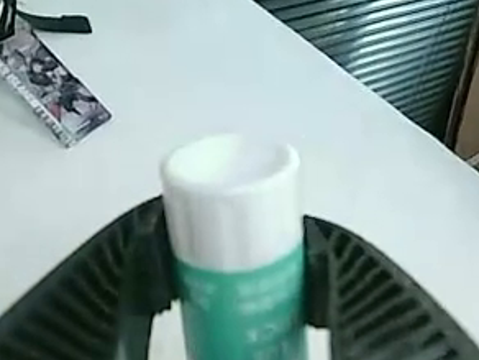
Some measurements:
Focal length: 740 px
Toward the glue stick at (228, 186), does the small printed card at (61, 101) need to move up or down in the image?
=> Down.
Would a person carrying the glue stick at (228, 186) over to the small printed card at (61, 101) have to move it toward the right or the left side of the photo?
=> Left.
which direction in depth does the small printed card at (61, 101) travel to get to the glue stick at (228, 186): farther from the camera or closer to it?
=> Closer.
